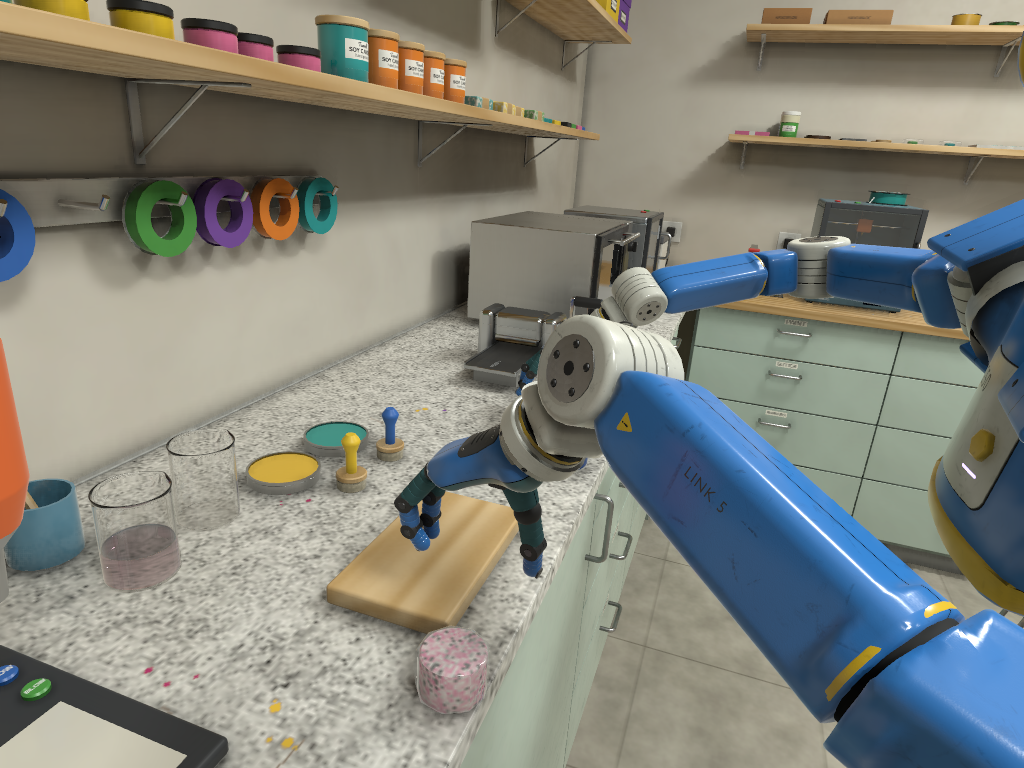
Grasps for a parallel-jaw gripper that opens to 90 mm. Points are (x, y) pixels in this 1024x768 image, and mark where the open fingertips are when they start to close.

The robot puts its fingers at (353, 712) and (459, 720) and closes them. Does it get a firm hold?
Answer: No

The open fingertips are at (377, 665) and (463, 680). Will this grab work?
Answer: No

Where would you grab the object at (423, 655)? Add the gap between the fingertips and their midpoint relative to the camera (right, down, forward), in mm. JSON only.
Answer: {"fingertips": [[401, 677], [499, 678]], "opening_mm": 81, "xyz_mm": [-51, 243, 538]}

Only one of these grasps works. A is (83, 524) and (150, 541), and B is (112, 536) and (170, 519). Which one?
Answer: A

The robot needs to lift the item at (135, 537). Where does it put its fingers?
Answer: [[94, 541], [186, 514]]

